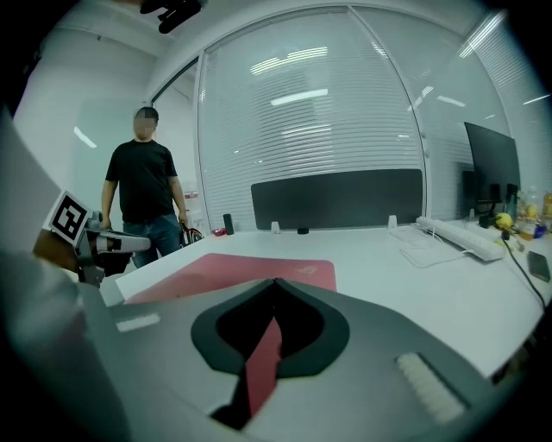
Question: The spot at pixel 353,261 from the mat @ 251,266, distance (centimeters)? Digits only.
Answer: 27.3

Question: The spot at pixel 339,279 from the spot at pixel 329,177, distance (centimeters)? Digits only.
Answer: 39.8

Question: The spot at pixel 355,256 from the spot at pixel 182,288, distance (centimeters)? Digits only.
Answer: 45.5

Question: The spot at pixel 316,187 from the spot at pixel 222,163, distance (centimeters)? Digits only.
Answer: 53.8

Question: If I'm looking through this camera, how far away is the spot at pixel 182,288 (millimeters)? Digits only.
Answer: 252

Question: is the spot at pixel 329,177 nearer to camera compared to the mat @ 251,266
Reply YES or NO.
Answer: NO.

